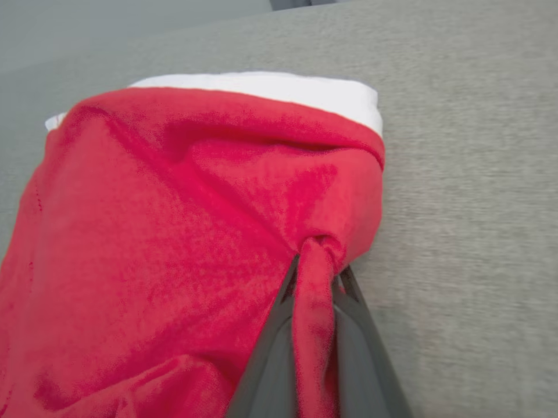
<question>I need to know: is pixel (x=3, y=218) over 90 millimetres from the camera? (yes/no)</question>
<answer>yes</answer>
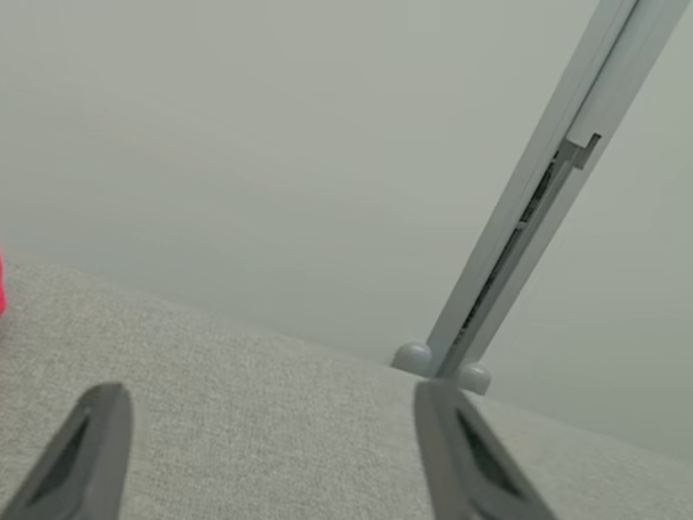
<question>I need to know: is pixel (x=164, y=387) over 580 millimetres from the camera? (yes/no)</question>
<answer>no</answer>
